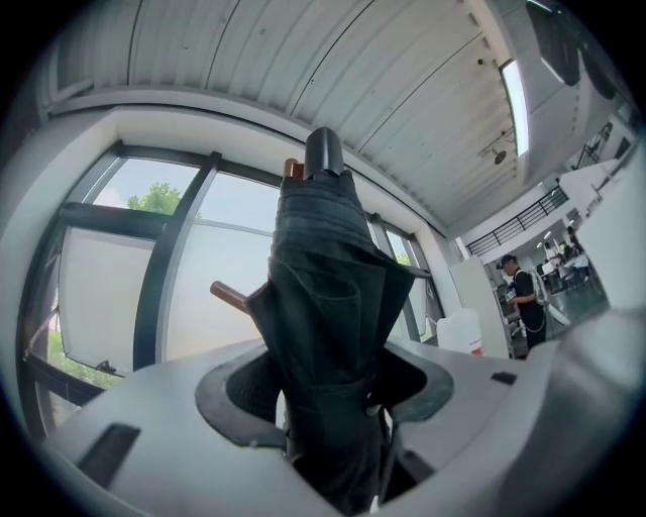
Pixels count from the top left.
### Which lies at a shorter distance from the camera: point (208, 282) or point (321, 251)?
Point (321, 251) is in front.

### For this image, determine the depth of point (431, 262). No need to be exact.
71 inches or so.

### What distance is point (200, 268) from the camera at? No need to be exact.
It's roughly 25 inches from the lens.

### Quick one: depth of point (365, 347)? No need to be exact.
Estimated at 3 inches.

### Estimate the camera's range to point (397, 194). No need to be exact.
That's 61 inches.

